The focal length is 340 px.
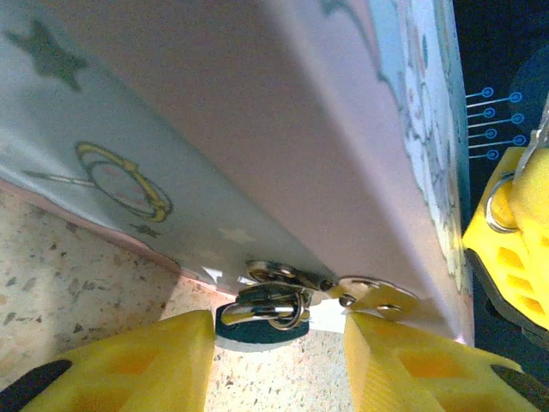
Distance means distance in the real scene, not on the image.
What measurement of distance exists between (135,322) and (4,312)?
1.21 inches

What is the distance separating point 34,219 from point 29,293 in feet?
0.052

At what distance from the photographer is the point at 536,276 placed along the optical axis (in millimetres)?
83

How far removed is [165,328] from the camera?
0.078 metres

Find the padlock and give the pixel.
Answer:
(262,320)

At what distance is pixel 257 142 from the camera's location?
34 mm

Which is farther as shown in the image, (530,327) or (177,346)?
(530,327)

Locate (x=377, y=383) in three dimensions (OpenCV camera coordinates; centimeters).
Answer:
(2.0, 3.5, 6.5)

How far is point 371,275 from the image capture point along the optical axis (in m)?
0.057

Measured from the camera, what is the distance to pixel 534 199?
7.4 centimetres

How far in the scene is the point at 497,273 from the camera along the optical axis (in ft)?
0.316

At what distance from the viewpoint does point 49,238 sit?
7.4 centimetres

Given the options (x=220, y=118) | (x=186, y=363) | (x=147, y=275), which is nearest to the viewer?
(x=220, y=118)

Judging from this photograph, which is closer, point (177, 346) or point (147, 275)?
point (177, 346)

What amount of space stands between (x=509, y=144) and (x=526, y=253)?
0.595 meters

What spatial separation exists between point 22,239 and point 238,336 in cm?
5.2

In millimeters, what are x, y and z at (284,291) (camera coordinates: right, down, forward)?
(2, 19, 73)

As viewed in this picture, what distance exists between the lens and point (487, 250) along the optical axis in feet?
0.303

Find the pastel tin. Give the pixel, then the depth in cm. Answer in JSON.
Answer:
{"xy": [256, 128], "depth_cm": 3.2}
